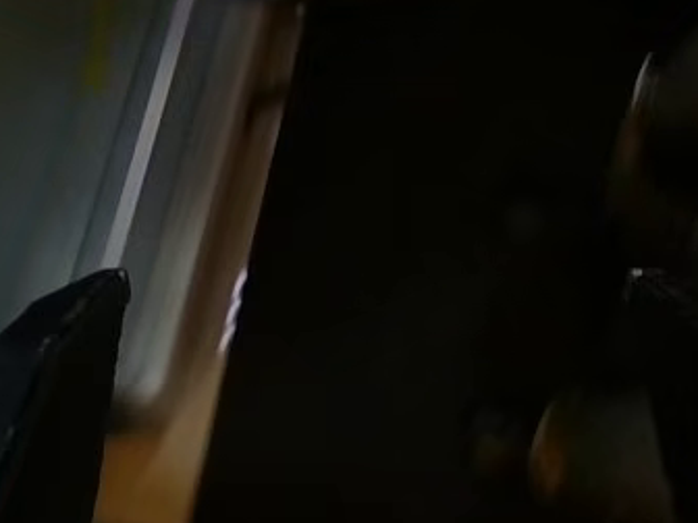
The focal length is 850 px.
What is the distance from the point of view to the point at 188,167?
2.584 ft

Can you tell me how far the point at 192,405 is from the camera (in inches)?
32.13

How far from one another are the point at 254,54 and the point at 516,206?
0.316 m

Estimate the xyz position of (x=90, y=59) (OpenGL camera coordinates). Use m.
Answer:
(-0.206, 0.162, -0.658)

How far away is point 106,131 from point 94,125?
1.1 cm

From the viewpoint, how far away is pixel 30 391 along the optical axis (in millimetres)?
78

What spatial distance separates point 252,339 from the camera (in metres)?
0.842

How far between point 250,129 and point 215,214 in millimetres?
120

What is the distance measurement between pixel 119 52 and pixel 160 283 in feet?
0.697

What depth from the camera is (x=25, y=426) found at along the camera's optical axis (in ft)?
0.246

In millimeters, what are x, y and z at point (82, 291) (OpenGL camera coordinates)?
(-32, -3, -101)

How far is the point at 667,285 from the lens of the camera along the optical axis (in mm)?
115

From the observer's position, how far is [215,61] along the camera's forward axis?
2.704 feet

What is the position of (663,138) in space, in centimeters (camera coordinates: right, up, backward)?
(21.3, 8.5, -57.6)

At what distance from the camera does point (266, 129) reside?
0.902 metres

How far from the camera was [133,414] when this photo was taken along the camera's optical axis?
73.3 centimetres
